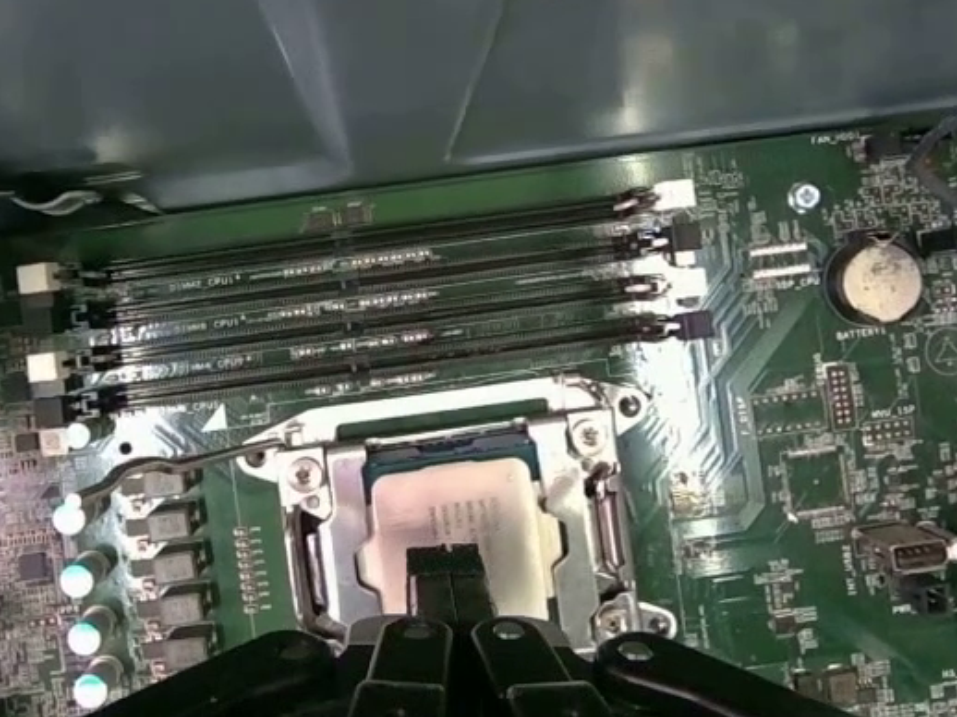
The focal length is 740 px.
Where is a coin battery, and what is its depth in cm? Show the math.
Position in the image: (876, 279)
Edge pixels: (826, 281), (922, 281)
Size in the image = 922 - 826 = 96 px
Actual size: about 2.3 cm
Depth = focal length * actual size / size in the image = 740 * 2.3 / 96 = 17.7 cm
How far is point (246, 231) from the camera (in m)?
0.183
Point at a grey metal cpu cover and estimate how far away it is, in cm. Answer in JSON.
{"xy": [318, 538], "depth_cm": 17.7}
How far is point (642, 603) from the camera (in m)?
0.183
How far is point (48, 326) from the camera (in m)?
0.165
